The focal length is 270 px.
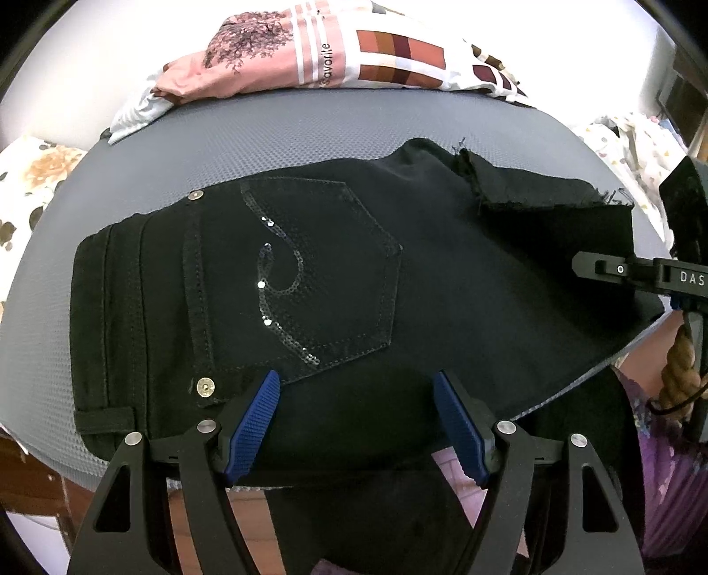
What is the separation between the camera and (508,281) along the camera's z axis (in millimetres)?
165

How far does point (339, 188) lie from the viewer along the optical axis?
0.161 m

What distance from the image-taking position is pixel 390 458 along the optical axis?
115 mm

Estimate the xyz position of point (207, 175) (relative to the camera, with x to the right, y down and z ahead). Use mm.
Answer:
(-148, -123, 223)

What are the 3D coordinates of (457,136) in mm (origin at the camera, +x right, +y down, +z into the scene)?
(136, -215, 295)

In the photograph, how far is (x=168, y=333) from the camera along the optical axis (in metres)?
0.113

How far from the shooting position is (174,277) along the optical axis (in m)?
0.120

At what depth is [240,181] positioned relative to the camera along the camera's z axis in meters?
0.143

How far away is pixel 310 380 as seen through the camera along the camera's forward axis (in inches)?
4.83

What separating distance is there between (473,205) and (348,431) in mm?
173

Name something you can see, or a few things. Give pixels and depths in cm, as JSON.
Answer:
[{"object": "hem", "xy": [531, 195], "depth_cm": 18.9}]

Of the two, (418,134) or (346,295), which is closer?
(346,295)

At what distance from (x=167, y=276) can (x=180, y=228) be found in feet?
0.093

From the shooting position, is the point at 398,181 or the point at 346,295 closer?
the point at 346,295

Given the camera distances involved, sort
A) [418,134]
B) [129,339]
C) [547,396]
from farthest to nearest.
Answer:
[418,134] → [547,396] → [129,339]

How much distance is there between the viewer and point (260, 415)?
0.088m

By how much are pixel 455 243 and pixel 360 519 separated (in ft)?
0.577

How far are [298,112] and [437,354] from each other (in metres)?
0.341
